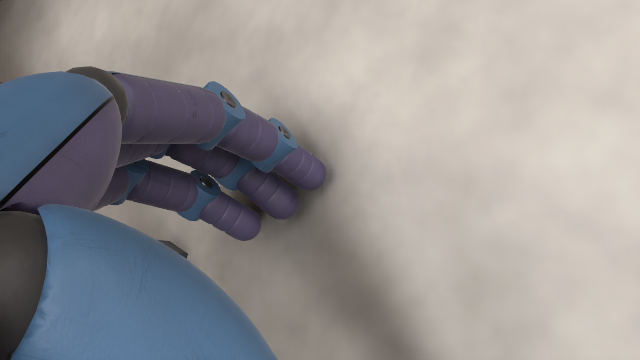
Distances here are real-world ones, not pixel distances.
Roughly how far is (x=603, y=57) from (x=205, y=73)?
0.602ft

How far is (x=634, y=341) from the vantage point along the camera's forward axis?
156mm

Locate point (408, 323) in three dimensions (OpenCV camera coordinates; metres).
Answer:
(0.030, 0.048, 0.198)

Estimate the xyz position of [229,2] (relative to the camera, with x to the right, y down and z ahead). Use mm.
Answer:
(-44, -87, 289)

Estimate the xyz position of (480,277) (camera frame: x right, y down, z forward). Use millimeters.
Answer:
(50, 31, 185)

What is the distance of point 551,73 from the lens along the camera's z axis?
182mm

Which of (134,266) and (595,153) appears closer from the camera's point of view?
(134,266)

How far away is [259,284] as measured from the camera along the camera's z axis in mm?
244

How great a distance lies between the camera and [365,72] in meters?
0.228

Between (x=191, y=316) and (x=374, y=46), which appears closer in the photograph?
(x=191, y=316)

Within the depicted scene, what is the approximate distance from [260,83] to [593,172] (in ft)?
0.485

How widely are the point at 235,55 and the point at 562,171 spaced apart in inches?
6.41

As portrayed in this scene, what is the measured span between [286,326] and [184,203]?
6.3cm

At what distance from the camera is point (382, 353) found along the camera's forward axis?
0.663 feet

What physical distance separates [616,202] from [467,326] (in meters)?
0.058

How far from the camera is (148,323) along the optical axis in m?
0.084

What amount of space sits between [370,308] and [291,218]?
0.052 metres

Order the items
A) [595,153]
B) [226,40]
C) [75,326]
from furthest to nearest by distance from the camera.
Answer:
[226,40] → [595,153] → [75,326]

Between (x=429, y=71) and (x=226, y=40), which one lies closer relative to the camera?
(x=429, y=71)

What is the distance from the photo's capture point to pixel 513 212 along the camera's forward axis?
0.182 metres

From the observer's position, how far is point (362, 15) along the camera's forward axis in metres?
0.234

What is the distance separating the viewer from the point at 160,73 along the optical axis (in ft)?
1.037

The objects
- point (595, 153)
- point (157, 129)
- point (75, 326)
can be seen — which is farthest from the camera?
point (595, 153)
